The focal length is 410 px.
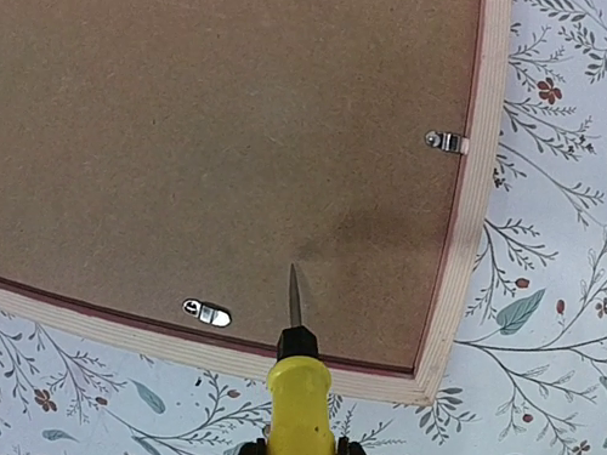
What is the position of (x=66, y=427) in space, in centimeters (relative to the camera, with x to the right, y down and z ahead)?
(-15.8, 13.1, 22.1)

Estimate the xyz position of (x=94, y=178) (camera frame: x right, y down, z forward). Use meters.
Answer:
(-0.104, -0.025, 0.187)

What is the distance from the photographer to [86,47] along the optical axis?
179mm

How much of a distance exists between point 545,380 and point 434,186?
13.8cm

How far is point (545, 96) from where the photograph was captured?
18.5 cm

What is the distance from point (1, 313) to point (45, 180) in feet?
0.335

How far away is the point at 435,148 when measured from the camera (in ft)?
0.582

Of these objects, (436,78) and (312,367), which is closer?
(312,367)

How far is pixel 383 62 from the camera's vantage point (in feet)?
0.571

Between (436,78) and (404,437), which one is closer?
(436,78)

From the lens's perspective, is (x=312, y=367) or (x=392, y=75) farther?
(x=392, y=75)

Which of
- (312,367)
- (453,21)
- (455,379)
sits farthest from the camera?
(455,379)

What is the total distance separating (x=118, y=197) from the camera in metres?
0.188

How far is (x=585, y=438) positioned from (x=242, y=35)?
0.316 m

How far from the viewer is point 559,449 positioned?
8.18 inches

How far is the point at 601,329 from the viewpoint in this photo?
0.648 feet

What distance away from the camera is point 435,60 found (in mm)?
173

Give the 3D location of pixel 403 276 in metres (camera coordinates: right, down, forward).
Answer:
(0.046, 0.022, 0.185)

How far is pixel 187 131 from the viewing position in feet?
0.597

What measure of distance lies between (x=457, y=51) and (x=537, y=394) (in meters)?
0.194

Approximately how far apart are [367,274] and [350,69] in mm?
93

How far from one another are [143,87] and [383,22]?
115 millimetres

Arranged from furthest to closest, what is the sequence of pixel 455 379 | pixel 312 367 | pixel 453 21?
pixel 455 379 → pixel 453 21 → pixel 312 367
